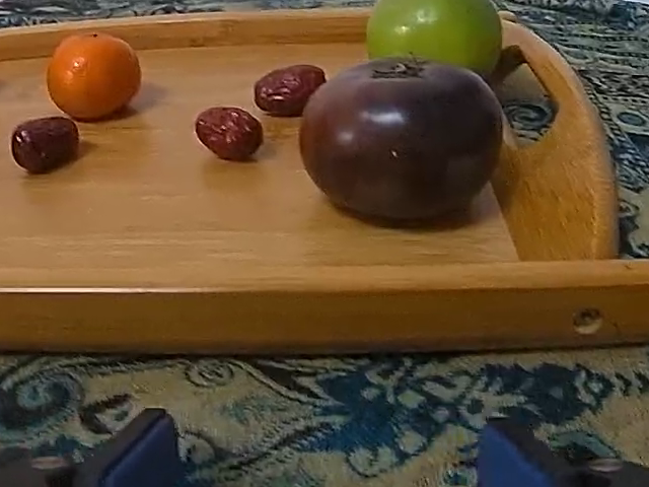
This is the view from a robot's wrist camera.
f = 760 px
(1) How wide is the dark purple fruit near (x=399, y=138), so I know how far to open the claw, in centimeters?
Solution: Somewhere near 6.3 centimeters.
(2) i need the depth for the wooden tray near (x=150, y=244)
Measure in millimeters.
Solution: 238 millimeters or so.
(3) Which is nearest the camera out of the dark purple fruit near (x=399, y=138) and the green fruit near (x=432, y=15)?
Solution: The closer one is the dark purple fruit.
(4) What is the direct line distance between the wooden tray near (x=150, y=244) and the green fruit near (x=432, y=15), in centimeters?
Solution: Straight line: 14.6 centimeters.
